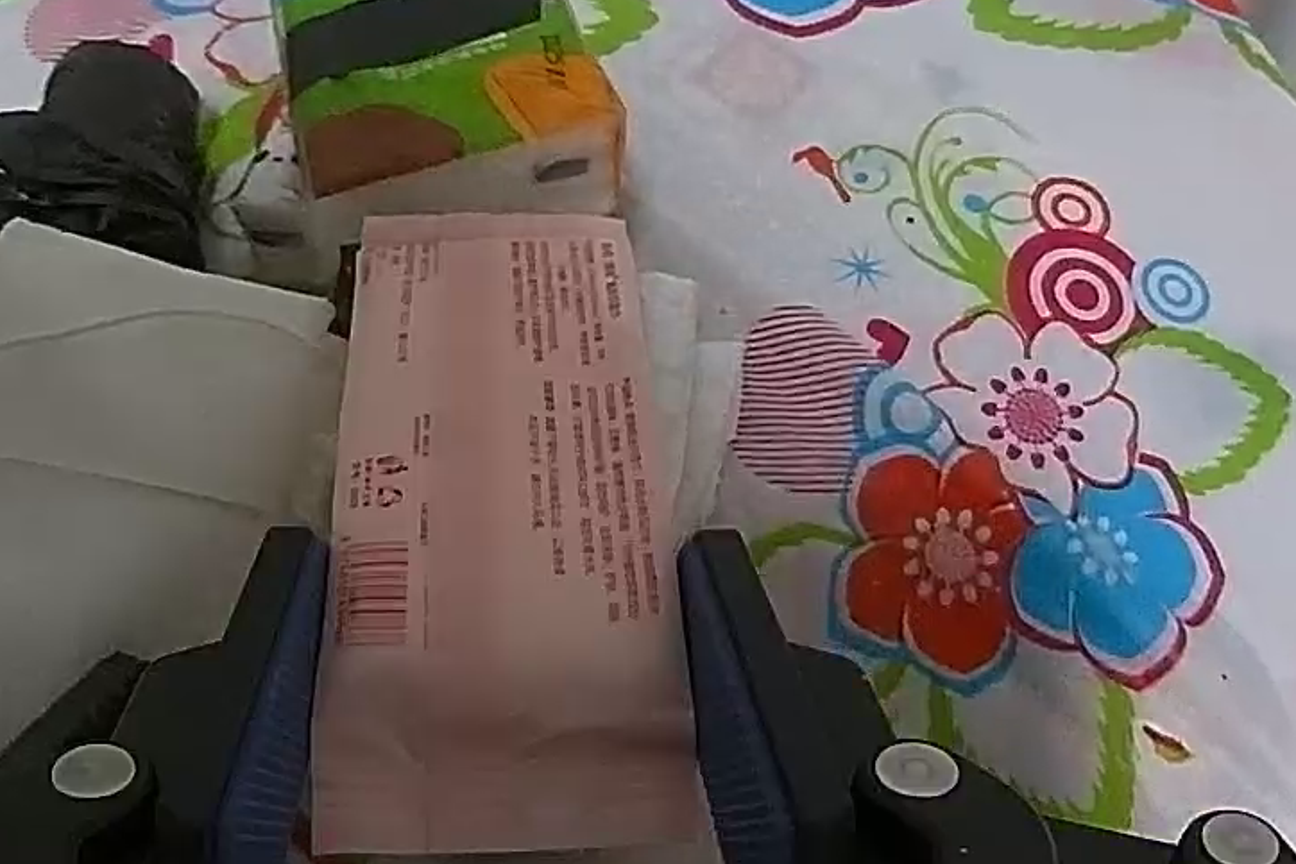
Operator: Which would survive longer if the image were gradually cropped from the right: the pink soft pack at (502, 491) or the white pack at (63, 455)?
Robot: the white pack
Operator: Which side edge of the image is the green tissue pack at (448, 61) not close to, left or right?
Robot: right
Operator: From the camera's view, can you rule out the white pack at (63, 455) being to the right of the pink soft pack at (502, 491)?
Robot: yes
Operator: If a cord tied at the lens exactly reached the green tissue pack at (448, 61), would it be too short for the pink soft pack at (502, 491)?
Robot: no
